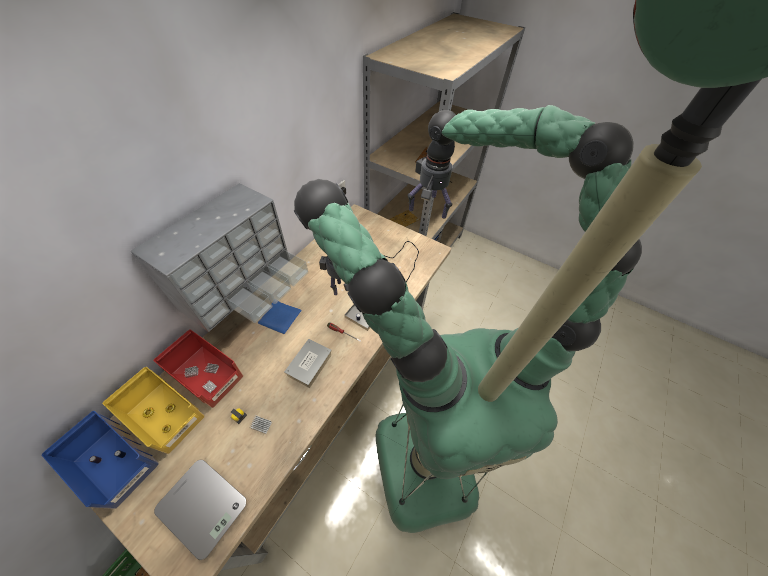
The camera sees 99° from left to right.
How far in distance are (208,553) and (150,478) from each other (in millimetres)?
303

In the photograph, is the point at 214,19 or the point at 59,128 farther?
the point at 214,19

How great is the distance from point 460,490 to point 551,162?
2058 mm

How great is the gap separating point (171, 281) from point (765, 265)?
3013 millimetres

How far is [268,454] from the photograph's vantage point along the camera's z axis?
1.07 m

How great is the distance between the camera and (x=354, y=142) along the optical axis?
5.295 ft

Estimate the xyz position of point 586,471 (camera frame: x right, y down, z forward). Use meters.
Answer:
(1.112, 1.007, 1.798)

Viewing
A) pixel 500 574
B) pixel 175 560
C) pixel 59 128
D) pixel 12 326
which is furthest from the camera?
pixel 500 574

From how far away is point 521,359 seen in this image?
0.62 m

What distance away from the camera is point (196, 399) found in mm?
1170

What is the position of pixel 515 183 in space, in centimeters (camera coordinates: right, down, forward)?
(97.5, -77.5, 242.8)

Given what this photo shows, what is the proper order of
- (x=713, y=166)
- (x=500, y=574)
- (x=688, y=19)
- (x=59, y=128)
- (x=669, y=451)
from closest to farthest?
1. (x=688, y=19)
2. (x=59, y=128)
3. (x=500, y=574)
4. (x=713, y=166)
5. (x=669, y=451)

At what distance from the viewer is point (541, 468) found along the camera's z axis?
1798 mm

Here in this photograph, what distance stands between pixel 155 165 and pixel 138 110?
13.5 centimetres

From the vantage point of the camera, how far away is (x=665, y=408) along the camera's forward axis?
2.03m

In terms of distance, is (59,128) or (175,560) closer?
(59,128)

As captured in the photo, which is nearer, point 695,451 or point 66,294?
point 66,294

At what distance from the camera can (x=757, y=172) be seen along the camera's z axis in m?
1.69

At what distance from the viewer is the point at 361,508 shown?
1.66m

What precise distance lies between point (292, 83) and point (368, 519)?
1941mm

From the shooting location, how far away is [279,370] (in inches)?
49.13

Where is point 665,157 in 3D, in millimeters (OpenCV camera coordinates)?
(267, -124, 311)

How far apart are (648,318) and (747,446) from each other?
890 millimetres
